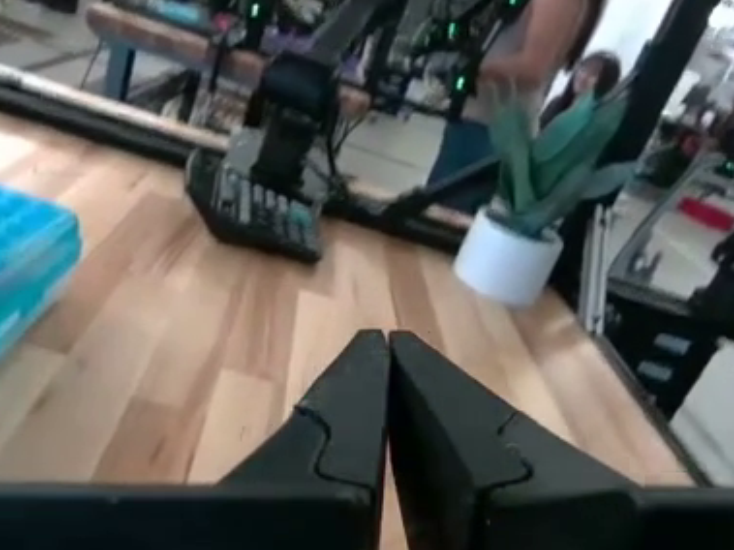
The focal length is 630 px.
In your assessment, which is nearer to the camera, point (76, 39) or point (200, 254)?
point (200, 254)

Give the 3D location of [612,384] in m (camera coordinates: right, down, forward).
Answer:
(0.225, 0.100, 0.590)

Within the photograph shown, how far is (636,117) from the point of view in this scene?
674 millimetres

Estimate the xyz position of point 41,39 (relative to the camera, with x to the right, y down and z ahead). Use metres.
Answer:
(-1.985, -1.434, 3.669)

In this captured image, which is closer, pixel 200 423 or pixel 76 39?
pixel 200 423

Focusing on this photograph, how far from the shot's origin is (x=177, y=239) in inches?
21.33

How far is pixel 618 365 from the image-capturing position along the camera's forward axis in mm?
631

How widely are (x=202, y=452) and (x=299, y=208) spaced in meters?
0.379

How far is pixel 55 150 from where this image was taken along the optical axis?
0.622 m

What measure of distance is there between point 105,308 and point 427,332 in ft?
0.880

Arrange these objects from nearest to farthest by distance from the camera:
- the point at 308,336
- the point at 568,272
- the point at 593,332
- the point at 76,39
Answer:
the point at 308,336 < the point at 593,332 < the point at 568,272 < the point at 76,39

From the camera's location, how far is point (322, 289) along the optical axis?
21.86 inches

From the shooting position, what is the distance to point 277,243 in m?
0.572

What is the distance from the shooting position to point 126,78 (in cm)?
158.5

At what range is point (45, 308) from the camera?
37.3cm

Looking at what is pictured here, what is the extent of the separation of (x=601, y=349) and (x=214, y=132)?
22.00 inches

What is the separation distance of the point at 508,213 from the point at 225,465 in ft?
1.469

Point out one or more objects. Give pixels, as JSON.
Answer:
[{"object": "table", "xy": [365, 316]}]
